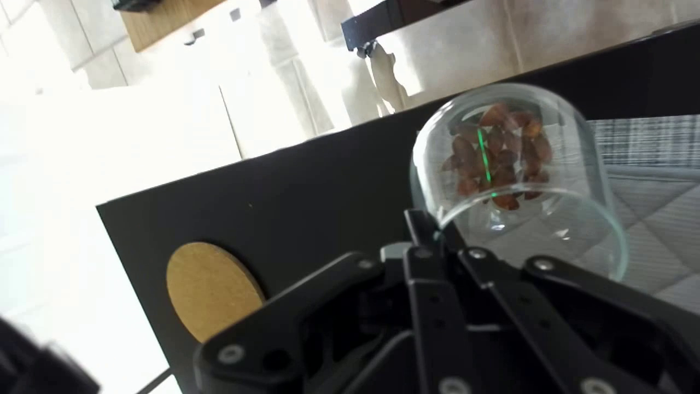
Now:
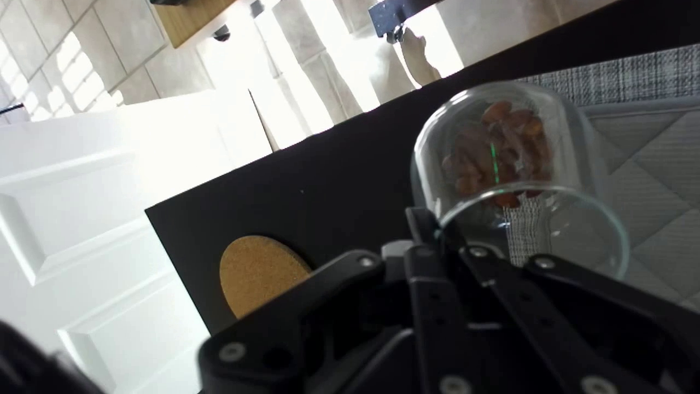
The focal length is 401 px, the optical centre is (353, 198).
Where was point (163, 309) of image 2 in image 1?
[110, 302]
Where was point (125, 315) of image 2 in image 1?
[69, 306]
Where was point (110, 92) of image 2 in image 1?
[74, 70]
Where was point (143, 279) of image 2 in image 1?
[91, 270]
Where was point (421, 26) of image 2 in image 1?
[390, 45]
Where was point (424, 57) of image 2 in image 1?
[392, 73]
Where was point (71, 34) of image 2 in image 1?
[36, 4]
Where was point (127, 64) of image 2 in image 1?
[94, 43]
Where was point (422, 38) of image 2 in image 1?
[391, 55]
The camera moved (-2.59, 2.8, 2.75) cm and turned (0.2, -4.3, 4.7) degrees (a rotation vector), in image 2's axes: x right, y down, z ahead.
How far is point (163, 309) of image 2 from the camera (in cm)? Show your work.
Match in image 1: (110, 302)
Lens distortion: small
With the camera's turn undone = (110, 302) rotated by (-0.2, 4.3, -4.7) degrees = (158, 317)
Disparity in y = 317 - 309 = 8 px, too small to triangulate
Depth by eye: about 103.8 cm
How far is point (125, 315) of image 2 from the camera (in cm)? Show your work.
Match in image 1: (69, 306)
Lens distortion: small
With the camera's turn undone = (69, 306) rotated by (-0.2, 4.3, -4.7) degrees = (121, 323)
Disparity in y = 323 - 315 = 8 px, too small to triangulate
Depth by eye: about 96.3 cm
